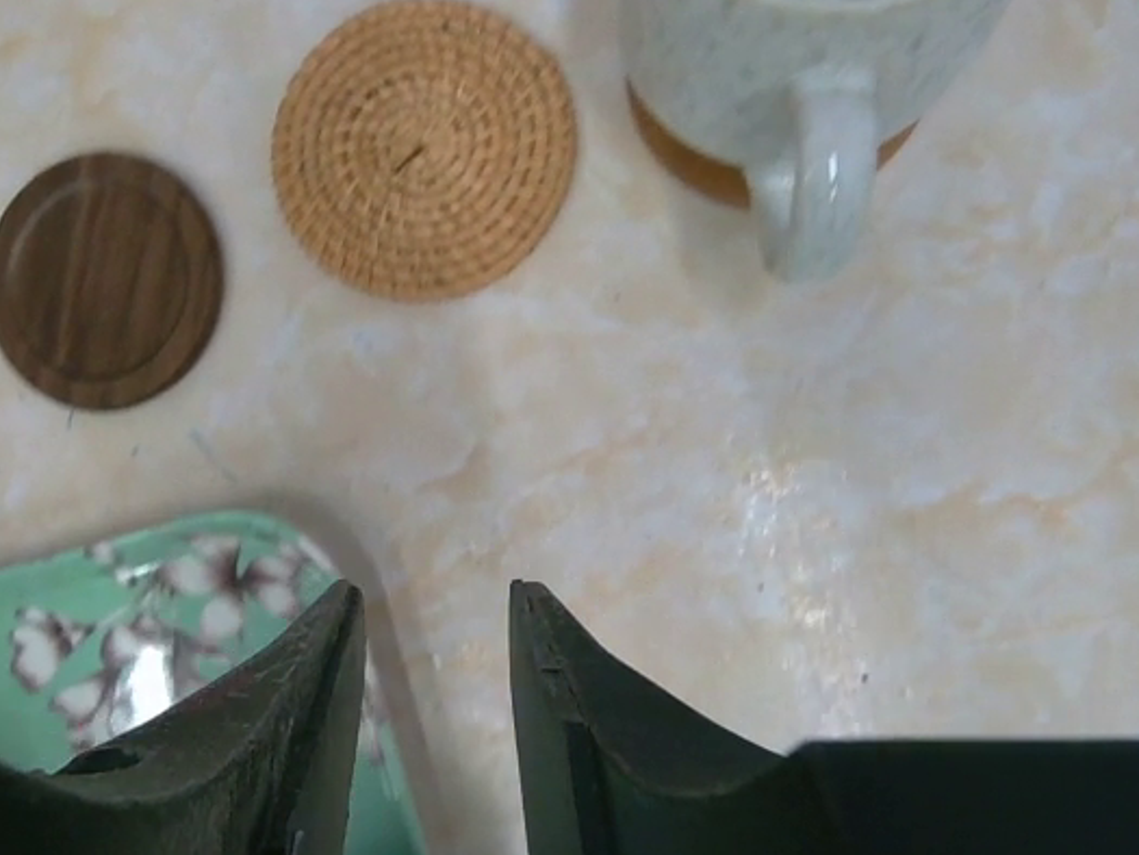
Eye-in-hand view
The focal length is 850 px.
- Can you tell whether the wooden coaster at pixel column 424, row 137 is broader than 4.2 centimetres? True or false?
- true
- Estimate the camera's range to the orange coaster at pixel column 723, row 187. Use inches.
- about 10.3 inches
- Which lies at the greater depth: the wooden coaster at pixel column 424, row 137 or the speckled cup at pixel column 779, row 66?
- the wooden coaster
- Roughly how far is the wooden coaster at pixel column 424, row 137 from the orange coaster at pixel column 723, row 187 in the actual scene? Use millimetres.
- about 96 millimetres
